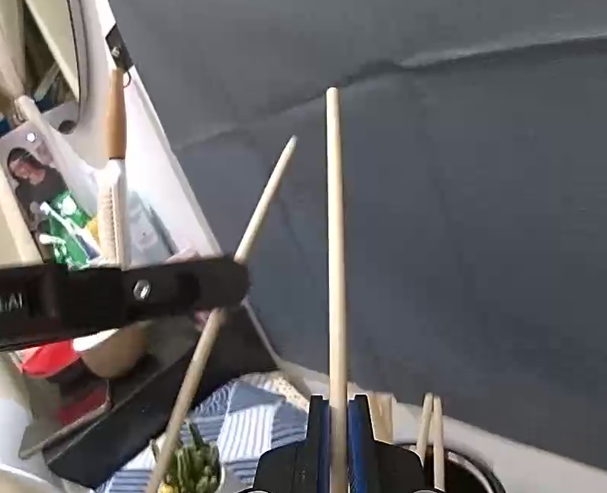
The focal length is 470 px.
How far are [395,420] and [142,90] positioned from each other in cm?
49.4

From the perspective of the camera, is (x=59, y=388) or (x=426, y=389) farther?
(x=59, y=388)

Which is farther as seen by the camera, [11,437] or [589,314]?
[11,437]

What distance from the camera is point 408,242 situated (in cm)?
32.6

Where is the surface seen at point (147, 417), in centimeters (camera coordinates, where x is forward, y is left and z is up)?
(56.2, 20.7, -22.0)

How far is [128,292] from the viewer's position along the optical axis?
139 mm

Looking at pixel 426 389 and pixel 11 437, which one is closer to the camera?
pixel 426 389

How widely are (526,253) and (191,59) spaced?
1.120ft

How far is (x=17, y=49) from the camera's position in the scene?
103.1 centimetres

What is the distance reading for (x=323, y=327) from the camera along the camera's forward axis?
1.633ft

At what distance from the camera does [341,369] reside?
13.1 cm

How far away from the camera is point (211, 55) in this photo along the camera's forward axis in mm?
386

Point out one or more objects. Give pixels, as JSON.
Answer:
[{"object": "wooden chopstick", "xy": [335, 246]}]

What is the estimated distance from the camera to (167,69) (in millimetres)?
462

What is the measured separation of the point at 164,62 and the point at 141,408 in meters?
0.42

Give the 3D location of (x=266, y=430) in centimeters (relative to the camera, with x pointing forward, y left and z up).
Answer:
(49.6, 4.4, -20.5)

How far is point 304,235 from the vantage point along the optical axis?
42.8cm

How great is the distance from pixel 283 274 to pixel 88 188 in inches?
27.33
